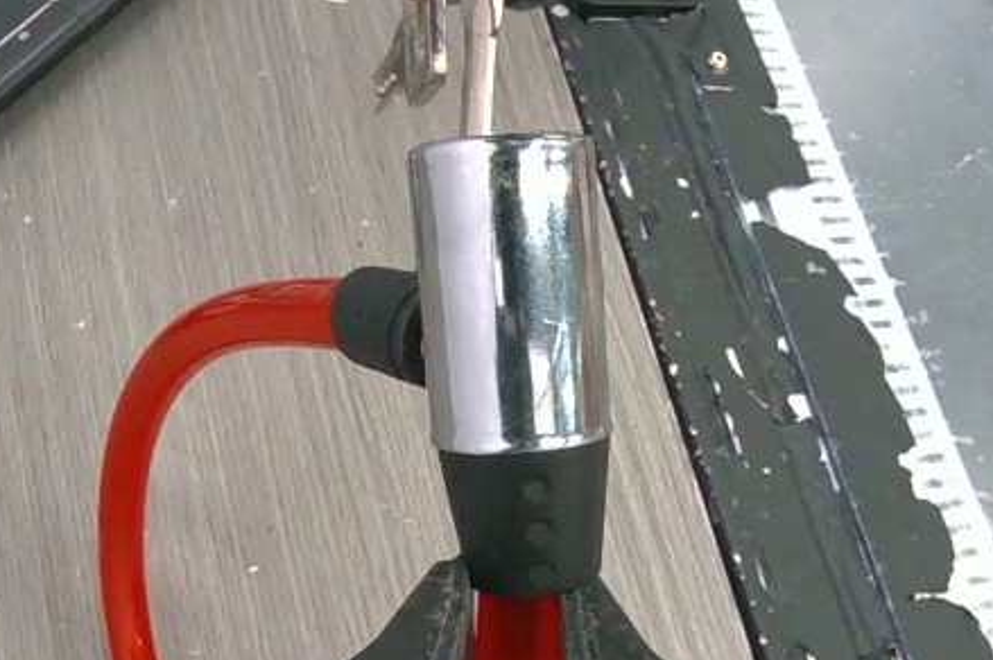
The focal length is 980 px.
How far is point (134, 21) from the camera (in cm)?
38.2
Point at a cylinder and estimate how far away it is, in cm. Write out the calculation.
Pixel: (498, 186)
Edges: (499, 137), (523, 451)
Span in pixels = √((523 - 499)² + (451 - 137)²) = 315 px
True span ≈ 3.8 cm
Distance = focal length × true span / span in pixels = 980 × 3.8 / 315 = 11.8 cm
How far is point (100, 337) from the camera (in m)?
0.336
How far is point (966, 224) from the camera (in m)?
0.482
